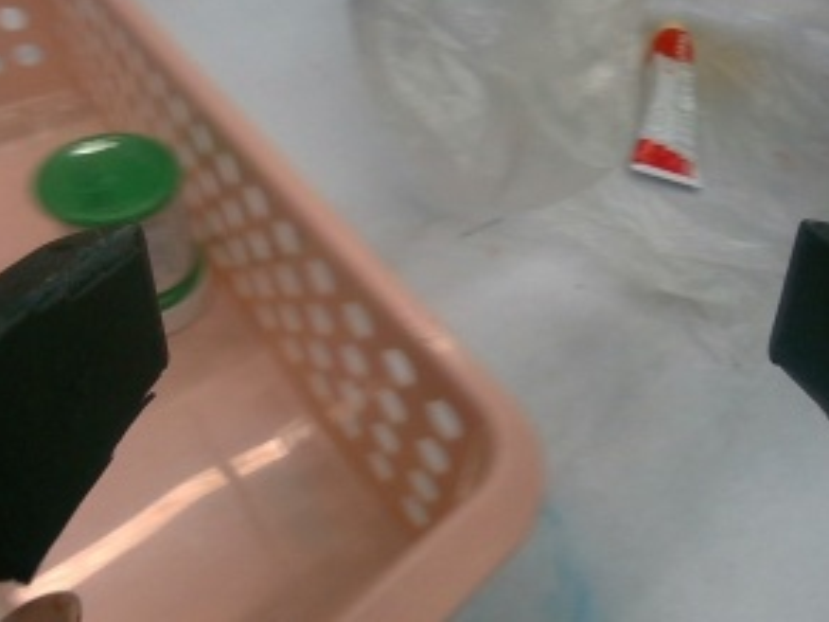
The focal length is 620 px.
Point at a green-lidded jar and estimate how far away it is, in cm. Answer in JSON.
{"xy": [109, 177], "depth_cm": 17.3}
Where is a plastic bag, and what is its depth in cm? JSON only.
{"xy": [472, 89], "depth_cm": 30.9}
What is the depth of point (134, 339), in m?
0.076
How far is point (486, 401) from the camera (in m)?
0.112
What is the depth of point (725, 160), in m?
0.304
